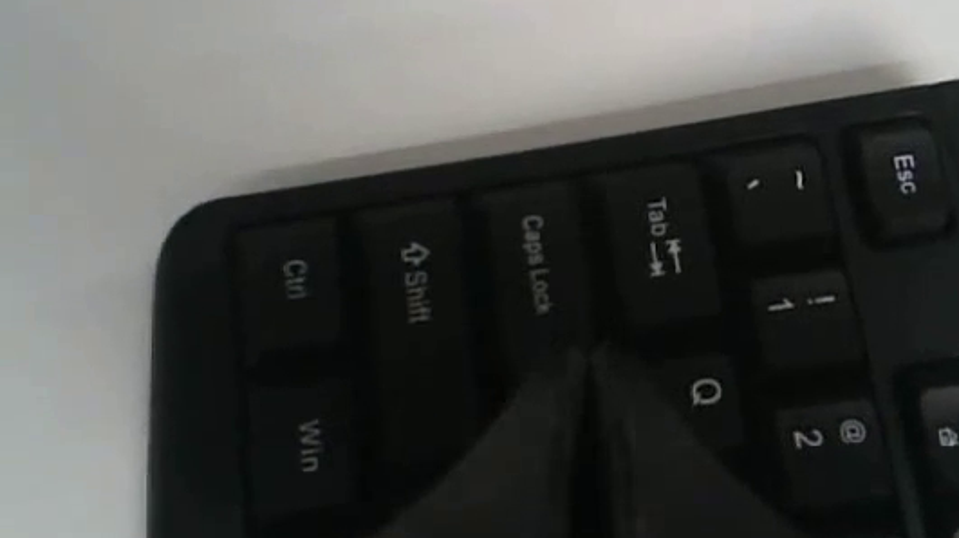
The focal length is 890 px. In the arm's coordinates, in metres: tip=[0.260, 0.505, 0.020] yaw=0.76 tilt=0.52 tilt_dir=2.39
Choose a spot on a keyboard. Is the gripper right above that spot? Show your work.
Keyboard: pixel (416, 291)
Going straight down, the gripper lands at: (587, 436)
Offset right in the picture ~ -0.027 m
Offset up in the picture ~ 0.023 m
Picture right, in the arm's axes = (cos(yaw), sin(yaw)) = (cos(0.76), sin(0.76)) = (0.725, 0.689)
Picture up, in the arm's axes = (-sin(yaw), cos(yaw)) = (-0.689, 0.725)
Move = offset right * picture right + offset up * picture up = -0.027 * (0.725, 0.689) + 0.023 * (-0.689, 0.725) = (-0.035, -0.002) m
Goal = tip + move = (0.260, 0.505) + (-0.035, -0.002) = (0.225, 0.503) m
Length of the move = sqrt((-0.035)**2 + (-0.002)**2) = 0.035 m
Lined up (within 0.02 m)? 0.035 >= 0.02, so no
